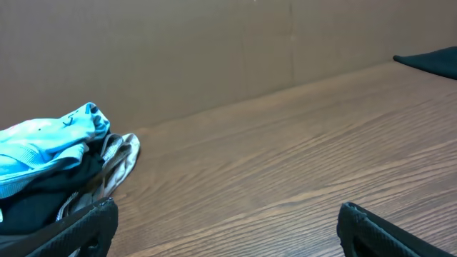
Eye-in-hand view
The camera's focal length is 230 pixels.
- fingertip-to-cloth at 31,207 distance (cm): 27.8
